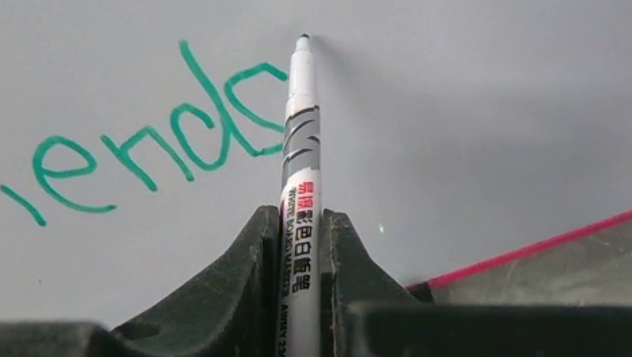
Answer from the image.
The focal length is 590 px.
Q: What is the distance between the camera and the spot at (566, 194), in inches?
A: Approx. 10.2 in.
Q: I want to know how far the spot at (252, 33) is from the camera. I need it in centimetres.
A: Approx. 18.8 cm.
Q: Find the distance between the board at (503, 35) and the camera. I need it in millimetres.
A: Approx. 204 mm.
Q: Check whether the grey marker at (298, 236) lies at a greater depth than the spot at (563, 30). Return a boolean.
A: False
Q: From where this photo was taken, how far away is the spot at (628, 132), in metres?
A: Approx. 0.243 m.
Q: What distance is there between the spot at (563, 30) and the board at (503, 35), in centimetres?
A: Approx. 2.3 cm.
